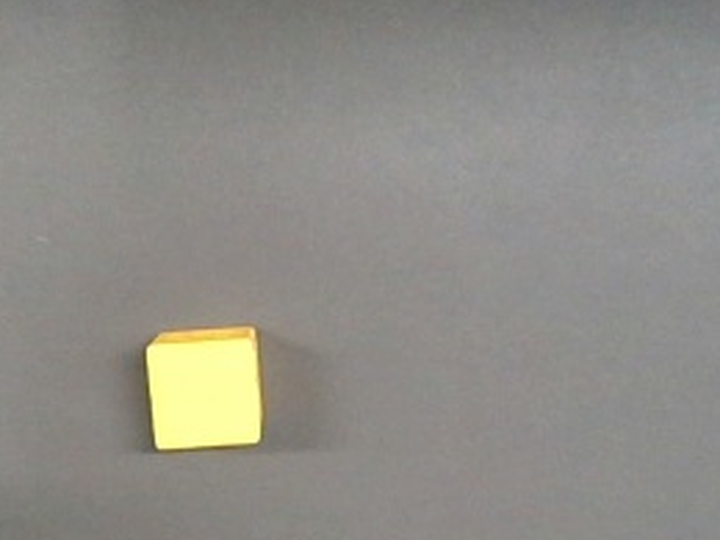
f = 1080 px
What's the distance to the block from the camera position? 50.5 cm
How wide do my fingers need to spread to hold the block? 5.1 cm
